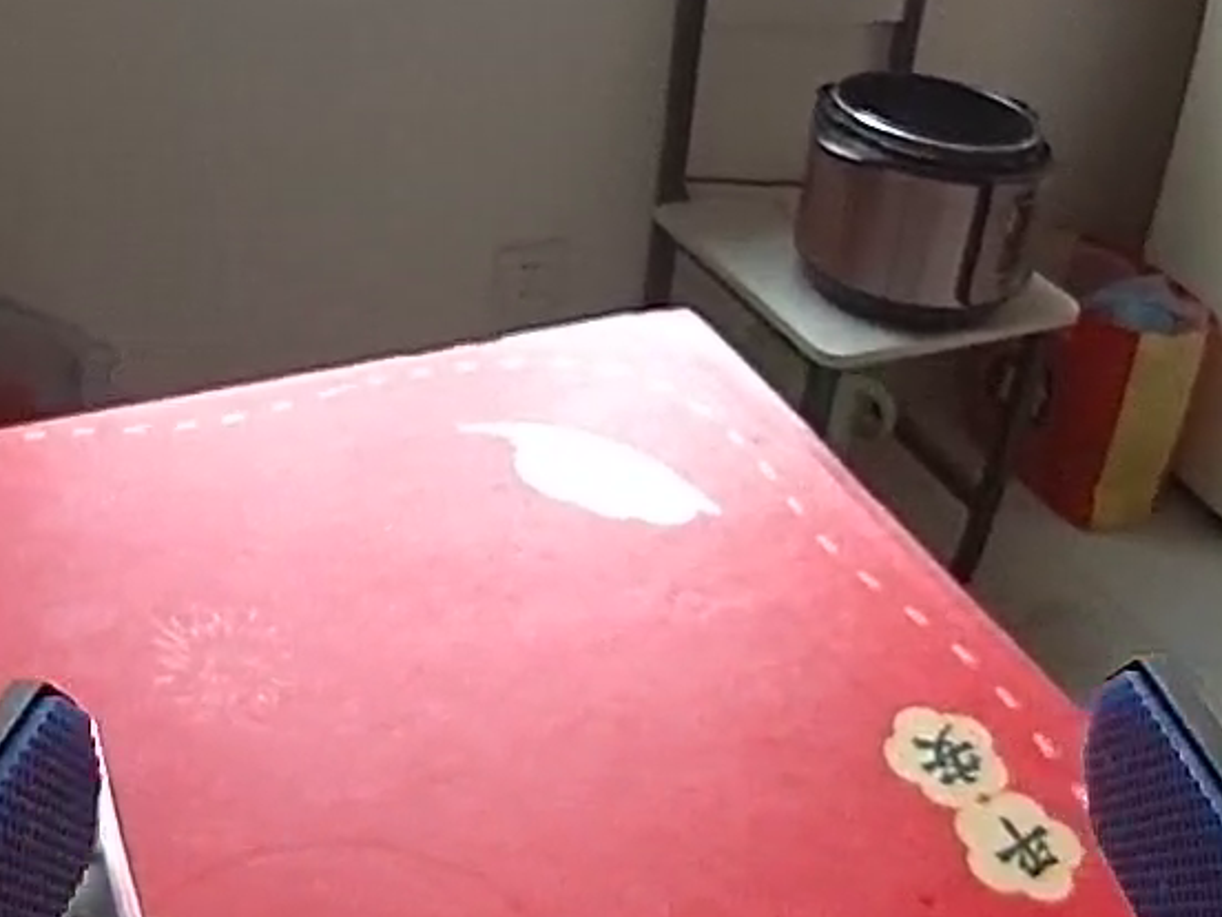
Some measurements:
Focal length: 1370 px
- If the gripper fingers can only open to 110 mm, is the shiny pot located at <915, 193> too wide to fit between them? Return a boolean.
- true
- Considering only horizontal position, should the shiny pot located at <915, 193> be moved right or left to be centred in the frame?
- left
